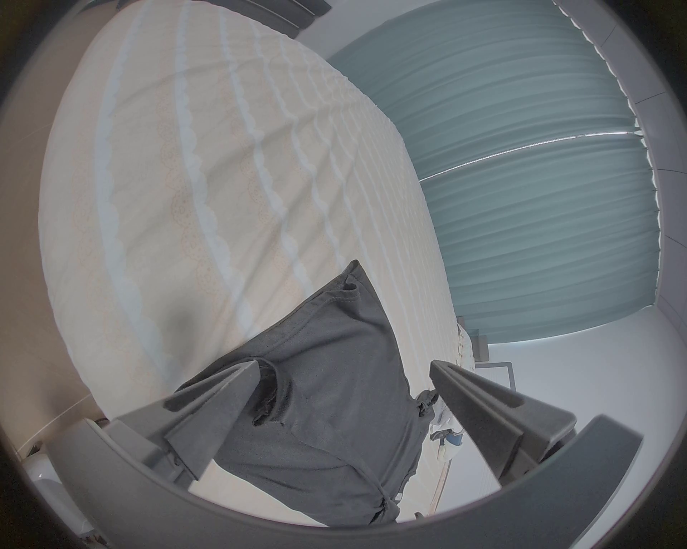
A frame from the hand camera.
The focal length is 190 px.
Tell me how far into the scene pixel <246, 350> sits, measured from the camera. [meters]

0.131 meters

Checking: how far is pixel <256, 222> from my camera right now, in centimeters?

16.5 centimeters

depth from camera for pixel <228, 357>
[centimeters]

11.9 centimeters

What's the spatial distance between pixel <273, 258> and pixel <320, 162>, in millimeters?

181 millimeters

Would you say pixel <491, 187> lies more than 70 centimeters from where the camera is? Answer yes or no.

yes

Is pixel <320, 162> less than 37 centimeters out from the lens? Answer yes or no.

yes

